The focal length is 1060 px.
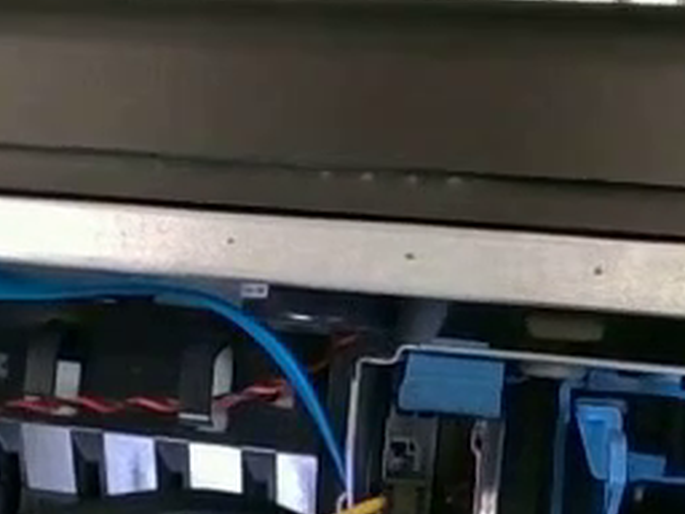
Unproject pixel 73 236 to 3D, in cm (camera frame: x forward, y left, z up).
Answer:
(17.0, 4.4, 0.3)

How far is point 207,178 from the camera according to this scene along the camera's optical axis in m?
0.167

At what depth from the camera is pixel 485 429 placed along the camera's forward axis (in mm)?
182

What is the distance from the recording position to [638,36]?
0.160 m

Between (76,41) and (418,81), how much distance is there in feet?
0.185

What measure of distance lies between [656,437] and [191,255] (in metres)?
0.095

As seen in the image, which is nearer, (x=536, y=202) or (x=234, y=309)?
(x=536, y=202)

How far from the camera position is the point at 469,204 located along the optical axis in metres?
0.161

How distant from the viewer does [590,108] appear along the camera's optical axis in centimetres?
15.7

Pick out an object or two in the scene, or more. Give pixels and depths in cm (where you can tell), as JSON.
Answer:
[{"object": "blue cable", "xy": [226, 314]}, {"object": "open computer case", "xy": [266, 113], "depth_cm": 16.5}, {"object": "disk", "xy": [461, 386], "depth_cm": 16.9}]

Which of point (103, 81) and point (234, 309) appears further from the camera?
point (234, 309)

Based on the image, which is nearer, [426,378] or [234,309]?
[426,378]

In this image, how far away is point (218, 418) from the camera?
9.11 inches

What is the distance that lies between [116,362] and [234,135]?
87 millimetres

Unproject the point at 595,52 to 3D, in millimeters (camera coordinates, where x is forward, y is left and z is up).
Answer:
(159, -37, 30)

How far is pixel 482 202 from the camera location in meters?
0.160

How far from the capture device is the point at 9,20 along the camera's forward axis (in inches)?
6.89
